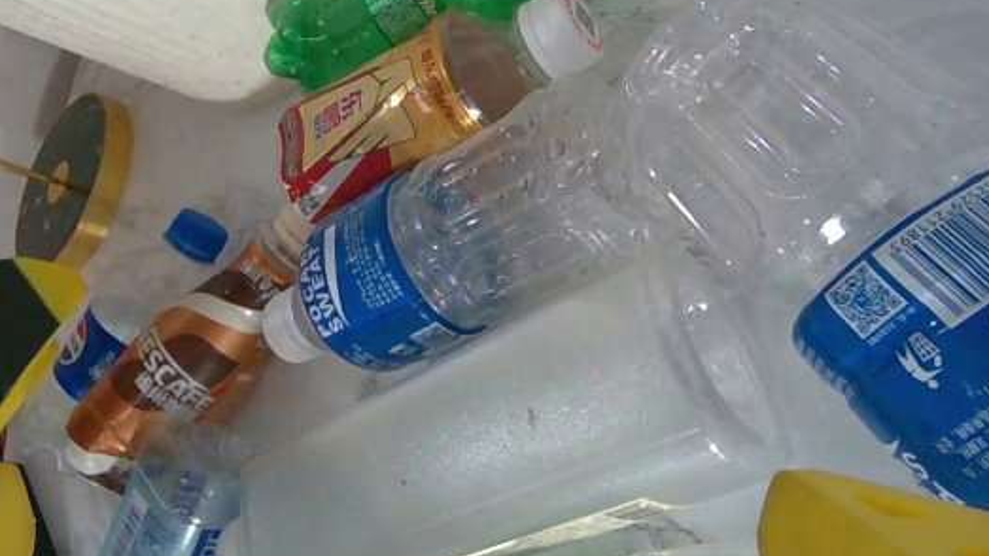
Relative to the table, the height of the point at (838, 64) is 6.2 cm.
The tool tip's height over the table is 15.0 cm.
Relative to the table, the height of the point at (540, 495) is 5.3 cm.
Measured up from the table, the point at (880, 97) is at 6.0 cm.
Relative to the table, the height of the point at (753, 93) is 6.4 cm.
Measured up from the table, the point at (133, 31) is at 9.4 cm.
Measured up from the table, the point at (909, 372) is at 5.7 cm.
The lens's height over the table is 22.3 cm.
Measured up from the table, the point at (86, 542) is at 0.0 cm.
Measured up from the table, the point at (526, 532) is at 4.8 cm.
